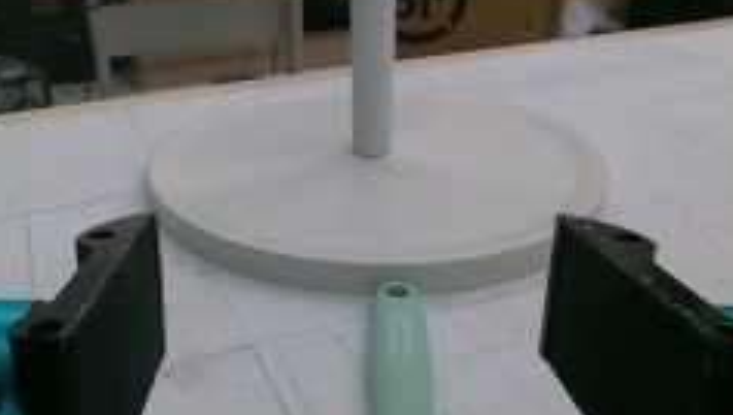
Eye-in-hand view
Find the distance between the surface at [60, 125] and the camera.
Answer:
387 millimeters.
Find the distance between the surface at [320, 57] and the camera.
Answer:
2690 millimeters.
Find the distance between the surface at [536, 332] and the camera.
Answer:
219 millimeters.
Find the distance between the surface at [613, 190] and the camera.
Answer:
315 millimeters.
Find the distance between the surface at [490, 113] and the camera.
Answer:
374 millimeters.
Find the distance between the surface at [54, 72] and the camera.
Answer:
2496 millimeters.
